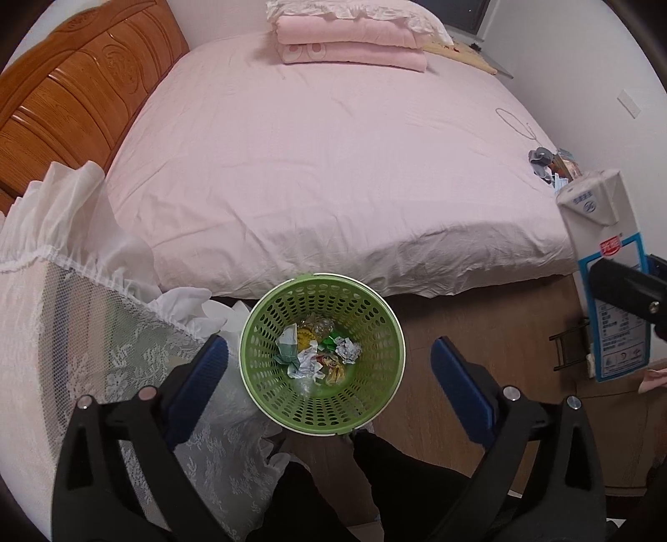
Are the camera and the wooden floor at (421, 400) separated by more than 70 inches? Reply YES or NO. Answer: NO
Find the distance between the pink sheet at (325, 158) and the wooden floor at (421, 400). Give it in inches. Answer: 35.2
Check whether the distance from the camera to the pink sheet at (325, 158) exceeds 10 inches. Reply YES or NO. Answer: YES
What's the 3D distance point (332, 106) to the round green perforated plastic basket at (375, 392)? Give it in inches. Answer: 29.6
So how far away from us is point (138, 126) in this picture? Give it in inches. Answer: 23.9
what is distance of the round green perforated plastic basket at (375, 392) to the camera
Give it in inches. Answer: 16.4
Distance of point (238, 311) relative to point (138, 126)? Give it in inches. Answer: 30.5
Am I right that point (176, 249) is closer to the camera than point (126, 148), or not? Reply YES or NO. Answer: YES
